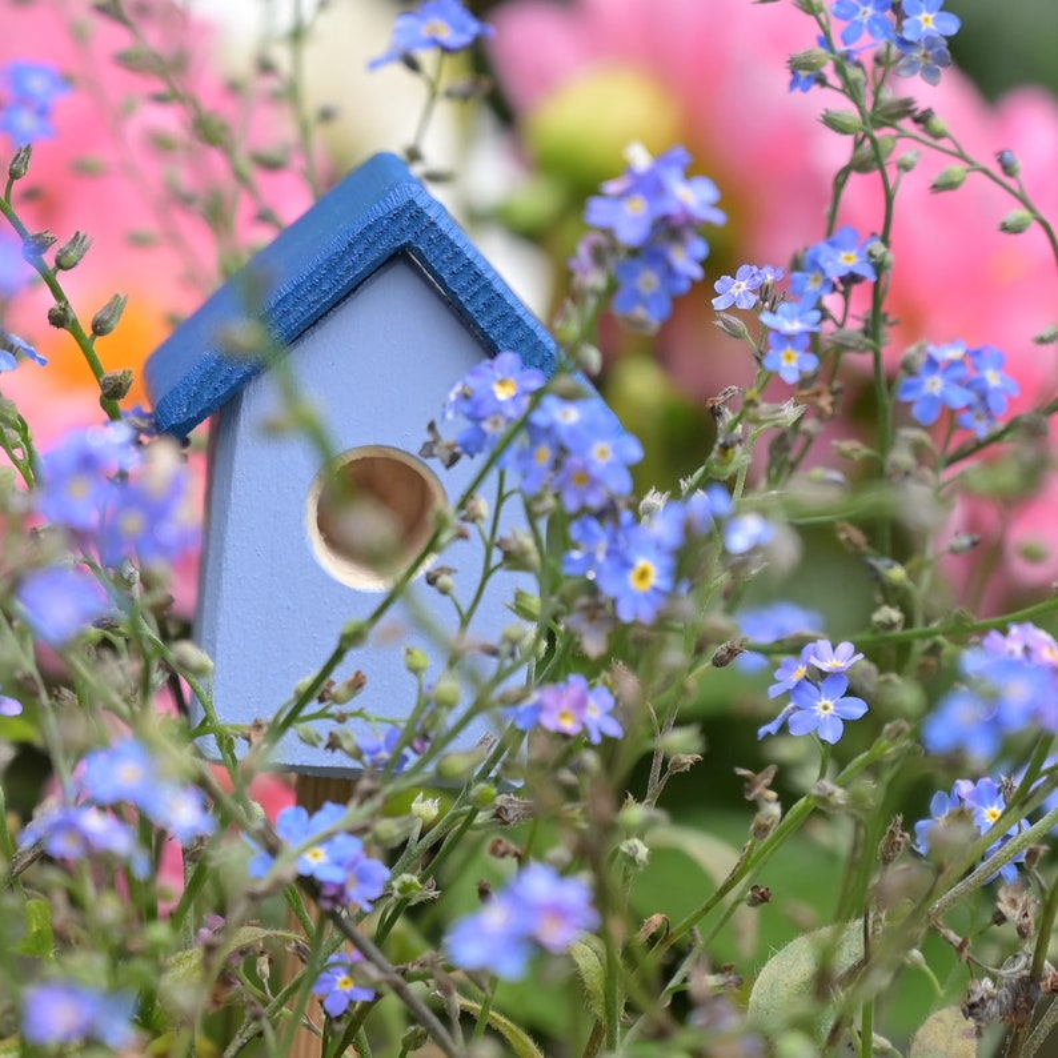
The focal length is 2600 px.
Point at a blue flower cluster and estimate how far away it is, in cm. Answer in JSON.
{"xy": [115, 790], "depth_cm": 21.0}
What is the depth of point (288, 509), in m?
0.297
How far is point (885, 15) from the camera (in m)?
0.293
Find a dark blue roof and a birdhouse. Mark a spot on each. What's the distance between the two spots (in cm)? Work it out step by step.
Dark blue roof: pixel (328, 279), depth ~ 29.0 cm
Birdhouse: pixel (375, 411), depth ~ 29.7 cm
Difference across the image ~ 1.5 cm
Depth difference = 29.7 - 29.0 = 0.7 cm
Total distance = sqrt(difference across the image**2 + depth difference**2) = sqrt(1.5**2 + 0.7**2) = 1.7 cm
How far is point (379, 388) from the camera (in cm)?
29.7
